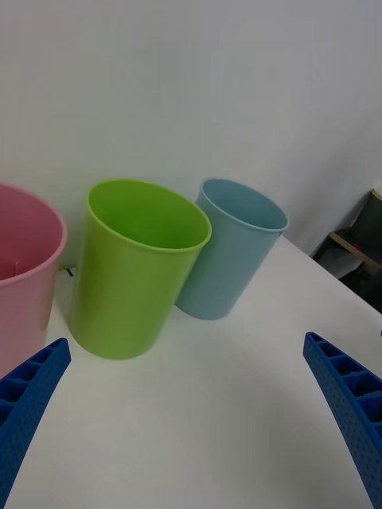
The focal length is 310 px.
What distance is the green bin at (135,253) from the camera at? 0.342 m.
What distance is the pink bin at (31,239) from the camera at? 0.356 m.
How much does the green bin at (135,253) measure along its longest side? 0.265 m.
